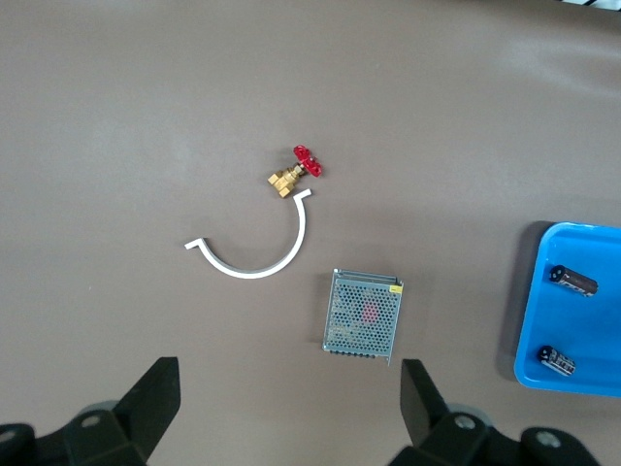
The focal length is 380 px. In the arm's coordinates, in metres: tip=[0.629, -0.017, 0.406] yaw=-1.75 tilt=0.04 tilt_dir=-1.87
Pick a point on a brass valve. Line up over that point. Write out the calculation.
Brass valve: at (283, 180)
Going straight down, the gripper lands at: (296, 255)
Offset right in the picture ≈ -0.015 m
Offset up in the picture ≈ 0.109 m
Picture right, in the arm's axes = (cos(yaw), sin(yaw)) = (cos(-1.75), sin(-1.75)) = (-0.178, -0.984)
Picture up, in the arm's axes = (-sin(yaw), cos(yaw)) = (0.984, -0.178)
Move = offset right × picture right + offset up × picture up = -0.015 × (-0.178, -0.984) + 0.109 × (0.984, -0.178) = (0.110, -0.005) m
New position = tip + move = (0.629, -0.017) + (0.110, -0.005) = (0.739, -0.022) m
Length of the move = √(0.110² + (-0.005)²) = 0.110 m
Lined up before moving (within 0.02 m)? 0.110 ≥ 0.02, so no
